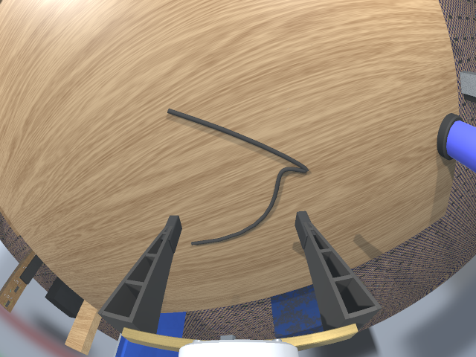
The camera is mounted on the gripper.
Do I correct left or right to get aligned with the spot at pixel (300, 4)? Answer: right
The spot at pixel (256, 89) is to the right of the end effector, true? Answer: yes
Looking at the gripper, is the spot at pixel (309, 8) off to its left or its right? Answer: right
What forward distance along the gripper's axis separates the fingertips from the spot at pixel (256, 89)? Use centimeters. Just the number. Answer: 10.7
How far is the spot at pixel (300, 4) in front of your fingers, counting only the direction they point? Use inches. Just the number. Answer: 4.2
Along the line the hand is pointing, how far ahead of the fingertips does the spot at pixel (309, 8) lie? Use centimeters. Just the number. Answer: 10.7
